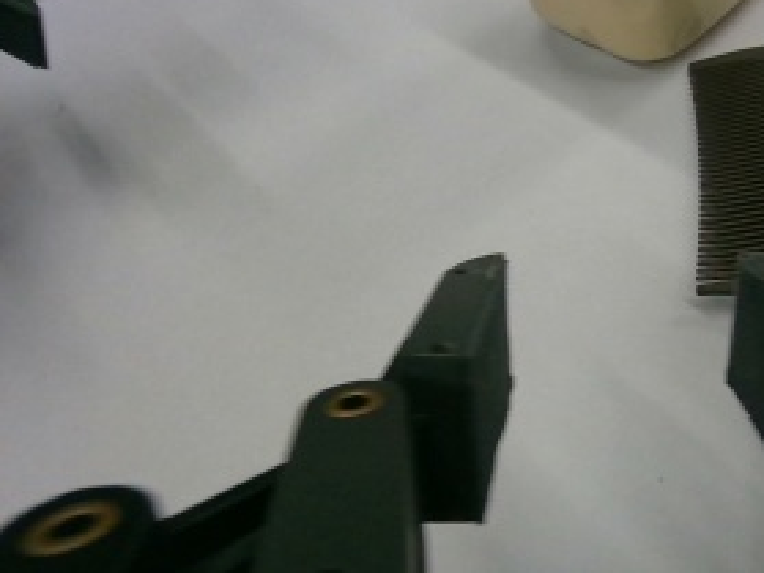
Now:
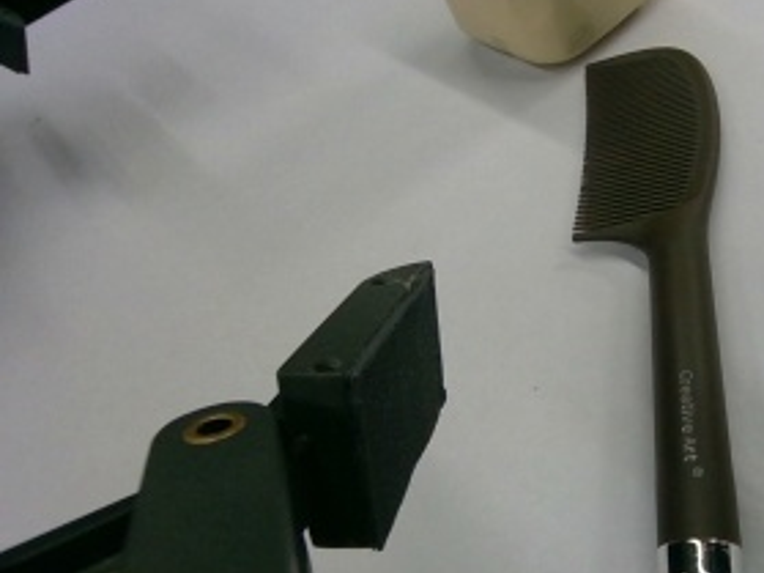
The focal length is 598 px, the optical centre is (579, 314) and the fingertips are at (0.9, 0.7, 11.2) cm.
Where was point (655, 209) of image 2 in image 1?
out of view
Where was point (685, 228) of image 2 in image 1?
out of view
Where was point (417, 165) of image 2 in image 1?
[494, 182]
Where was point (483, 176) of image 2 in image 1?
[575, 200]
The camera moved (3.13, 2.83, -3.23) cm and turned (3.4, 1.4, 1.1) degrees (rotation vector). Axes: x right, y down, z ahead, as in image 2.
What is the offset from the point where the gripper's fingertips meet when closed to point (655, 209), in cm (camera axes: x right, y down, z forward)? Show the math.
Same point in image 1: out of view, so can't triangulate
Depth by eye ≈ 19.9 cm
Right of the camera = (x − centre x) × depth / focal length = (655 − 579) × 19.9 / 598 = 2.5 cm
Down from the camera = (y − centre y) × depth / focal length = (209 − 314) × 19.9 / 598 = -3.5 cm
Offset = (right, down, depth) − fingertips = (2.5, -3.5, 19.9) − (0.9, 0.7, 11.2) = (1.6, -4.2, 8.7) cm
Is that point where the fingertips would close? no
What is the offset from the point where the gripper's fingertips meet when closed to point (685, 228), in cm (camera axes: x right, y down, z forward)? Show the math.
Same point in image 1: out of view, so can't triangulate
Depth by eye ≈ 18.7 cm
Right of the camera = (x − centre x) × depth / focal length = (685 − 579) × 18.7 / 598 = 3.3 cm
Down from the camera = (y − centre y) × depth / focal length = (228 − 314) × 18.7 / 598 = -2.7 cm
Offset = (right, down, depth) − fingertips = (3.3, -2.7, 18.7) − (0.9, 0.7, 11.2) = (2.4, -3.4, 7.5) cm
Is that point where the fingertips would close? no
